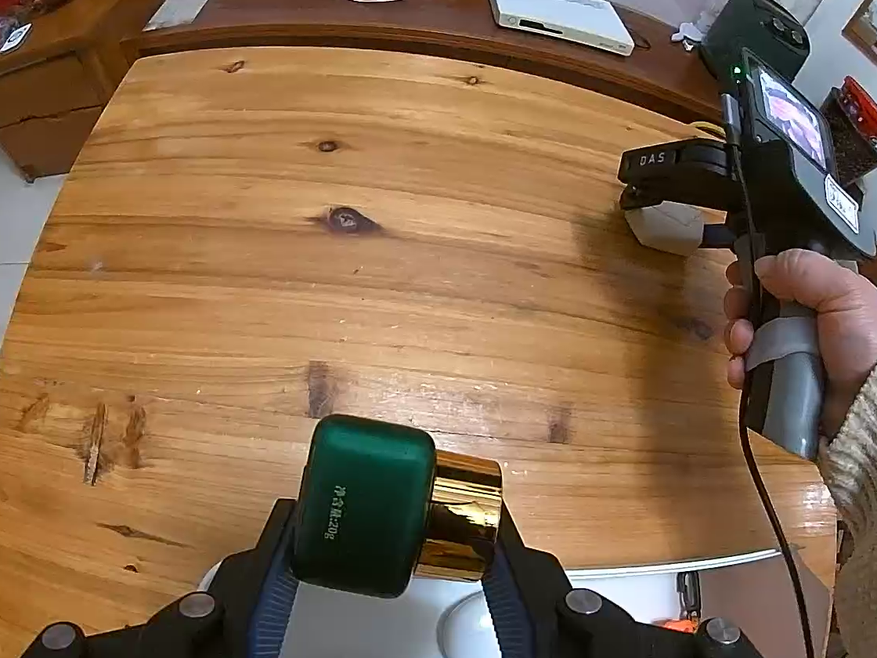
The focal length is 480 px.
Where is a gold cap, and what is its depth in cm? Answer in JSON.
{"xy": [464, 510], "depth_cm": 10.0}
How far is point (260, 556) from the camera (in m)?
0.092
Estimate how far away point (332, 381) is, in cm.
26.4
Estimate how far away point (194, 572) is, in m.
0.230
